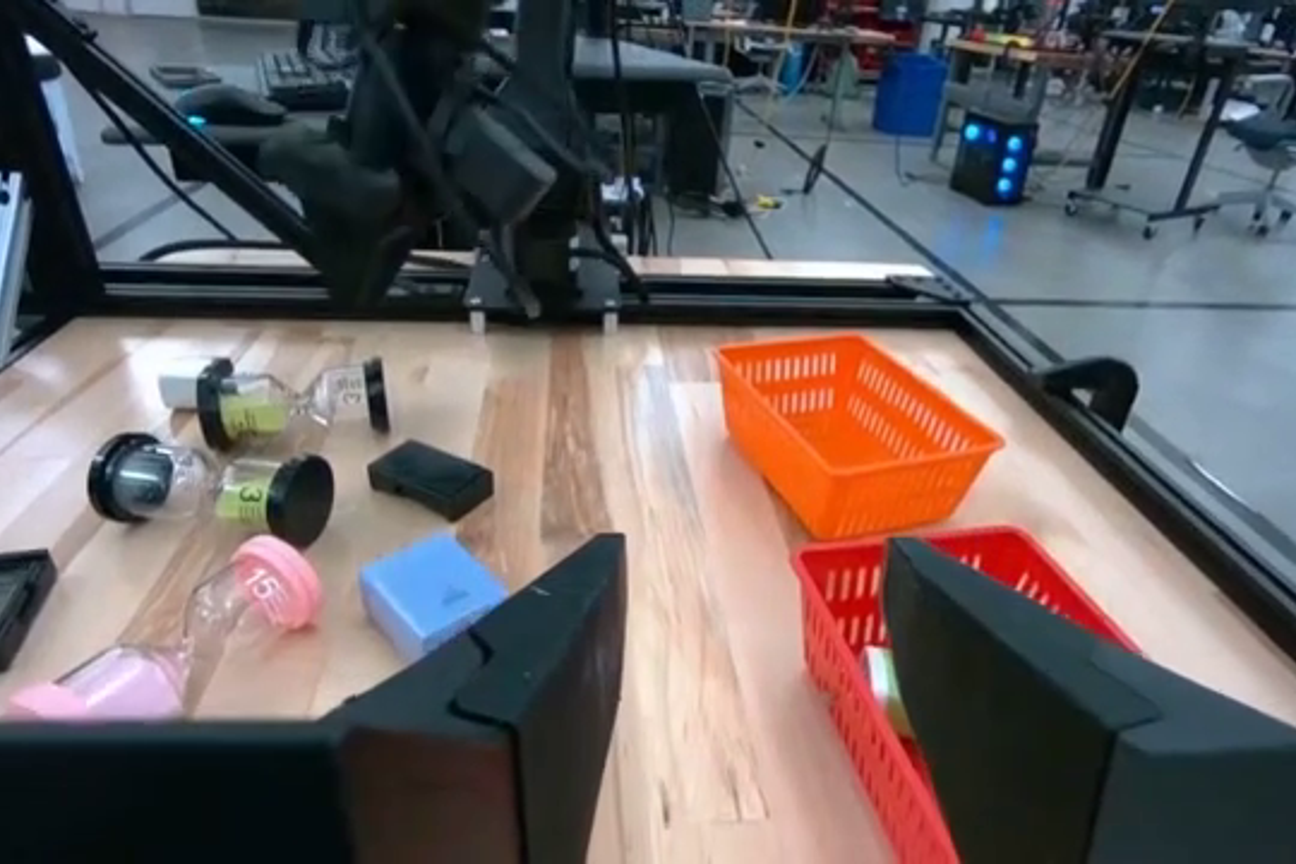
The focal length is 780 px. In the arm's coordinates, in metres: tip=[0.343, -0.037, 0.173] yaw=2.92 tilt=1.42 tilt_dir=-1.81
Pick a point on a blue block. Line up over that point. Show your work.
Blue block: pixel (428, 586)
Going straight down, the gripper lands: below the picture
Gap right in the picture ≈ -0.109 m
Gap up in the picture ≈ 0.175 m
Picture right, in the arm's axes = (cos(yaw), sin(yaw)) = (cos(2.92), sin(2.92)) = (-0.976, 0.220)
Picture up, in the arm's axes = (-sin(yaw), cos(yaw)) = (-0.220, -0.976)
Move = gap right × picture right + gap up × picture up = -0.109 × (-0.976, 0.220) + 0.175 × (-0.220, -0.976) = (0.068, -0.195) m
New position = tip + move = (0.343, -0.037) + (0.068, -0.195) = (0.411, -0.232) m
Length of the move = √(0.068² + (-0.195)²) = 0.207 m
Lined up before the move (within 0.02 m)? 0.207 ≥ 0.02, so no
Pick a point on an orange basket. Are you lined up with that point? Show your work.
Orange basket: pixel (860, 442)
Going straight down, the gripper lands: below the picture
Gap right in the picture ≈ 0.120 m
Gap up in the picture ≈ 0.362 m
Picture right, in the arm's axes = (cos(yaw), sin(yaw)) = (cos(2.92), sin(2.92)) = (-0.976, 0.220)
Picture up, in the arm's axes = (-sin(yaw), cos(yaw)) = (-0.220, -0.976)
Move = gap right × picture right + gap up × picture up = 0.120 × (-0.976, 0.220) + 0.362 × (-0.220, -0.976) = (-0.197, -0.327) m
New position = tip + move = (0.343, -0.037) + (-0.197, -0.327) = (0.146, -0.364) m
Length of the move = √((-0.197)² + (-0.327)²) = 0.382 m
Lined up (within 0.02 m)? 0.382 ≥ 0.02, so no
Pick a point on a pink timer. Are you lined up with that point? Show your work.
Pink timer: pixel (130, 680)
Going straight down, the gripper lands: below the picture
Gap right in the picture ≈ -0.198 m
Gap up in the picture ≈ 0.112 m
Picture right, in the arm's axes = (cos(yaw), sin(yaw)) = (cos(2.92), sin(2.92)) = (-0.976, 0.220)
Picture up, in the arm's axes = (-sin(yaw), cos(yaw)) = (-0.220, -0.976)
Move = gap right × picture right + gap up × picture up = -0.198 × (-0.976, 0.220) + 0.112 × (-0.220, -0.976) = (0.169, -0.153) m
New position = tip + move = (0.343, -0.037) + (0.169, -0.153) = (0.512, -0.190) m
Length of the move = √(0.169² + (-0.153)²) = 0.228 m
Lined up (within 0.02 m)? 0.228 ≥ 0.02, so no
